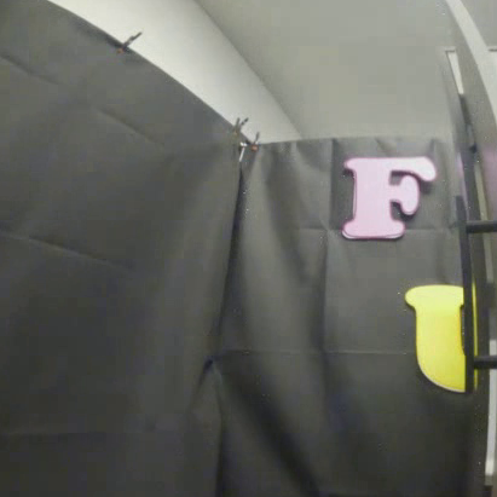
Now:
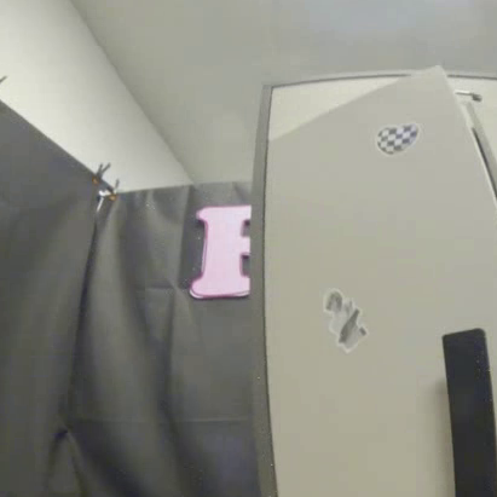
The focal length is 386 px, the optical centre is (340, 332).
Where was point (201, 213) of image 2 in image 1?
[348, 163]
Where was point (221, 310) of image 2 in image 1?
[374, 250]
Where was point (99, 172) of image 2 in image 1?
[238, 125]
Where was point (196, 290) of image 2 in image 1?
[348, 232]
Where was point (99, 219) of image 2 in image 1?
[244, 165]
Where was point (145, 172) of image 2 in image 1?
[266, 130]
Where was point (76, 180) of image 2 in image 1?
[219, 129]
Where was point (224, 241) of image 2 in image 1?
[373, 188]
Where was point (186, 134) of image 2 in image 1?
[302, 96]
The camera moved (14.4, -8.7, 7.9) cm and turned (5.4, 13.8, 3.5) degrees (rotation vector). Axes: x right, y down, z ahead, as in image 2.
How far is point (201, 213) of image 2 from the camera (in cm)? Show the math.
In image 1: (348, 163)
Lens distortion: too large to triangulate
Estimated depth ≈ 110.6 cm
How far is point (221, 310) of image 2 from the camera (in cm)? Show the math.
In image 1: (374, 250)
Lens distortion: too large to triangulate
Estimated depth ≈ 99.7 cm
